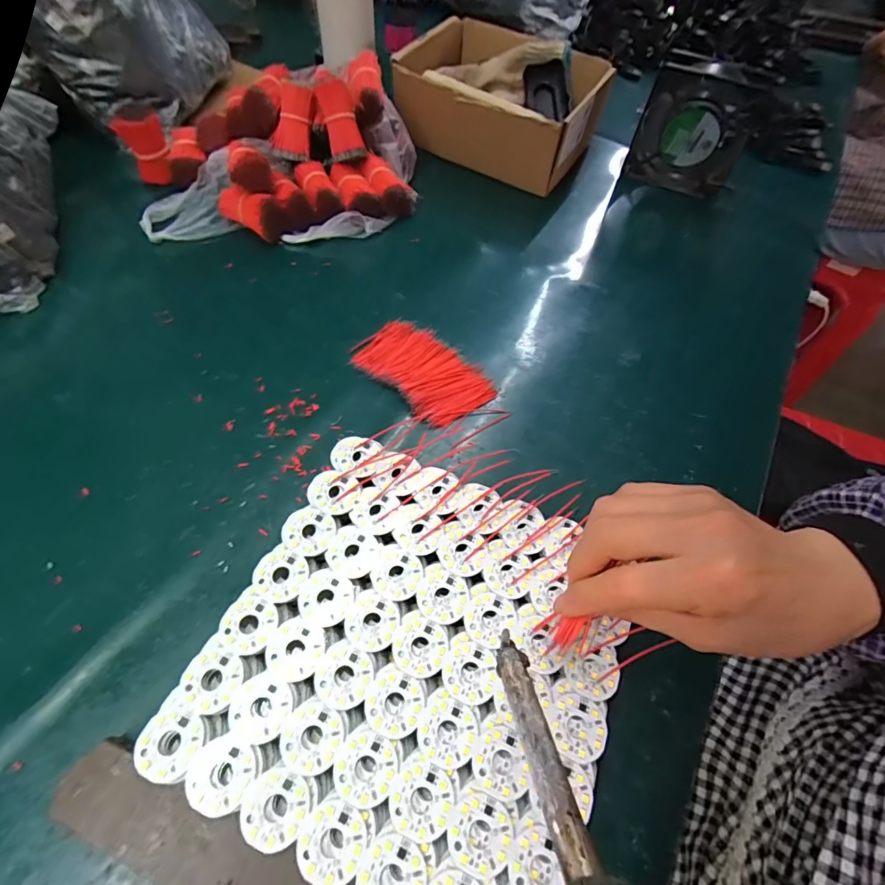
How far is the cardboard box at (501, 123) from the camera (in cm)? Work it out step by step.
Opposite edges: (391, 57), (592, 136)
True span ≈ 26.8 cm
Apparent span = √((592 − 391)² + (136 − 57)²) = 216 px
Focal length ≈ 460 px
Depth = focal length × true span / apparent span = 460 × 26.8 / 216 = 57.1 cm
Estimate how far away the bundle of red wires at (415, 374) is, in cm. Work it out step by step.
Opposite edges: (375, 333), (471, 413)
True span ≈ 10.7 cm
Apparent span = √((471 − 375)² + (413 − 333)²) = 125 px
Depth = focal length × true span / apparent span = 460 × 10.7 / 125 = 39.4 cm
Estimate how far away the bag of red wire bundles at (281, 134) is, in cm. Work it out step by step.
Opposite edges: (114, 134), (408, 134)
True span ≈ 30.8 cm
Apparent span = 408 − 114 = 294 px
Depth = focal length × true span / apparent span = 460 × 30.8 / 294 = 48.2 cm
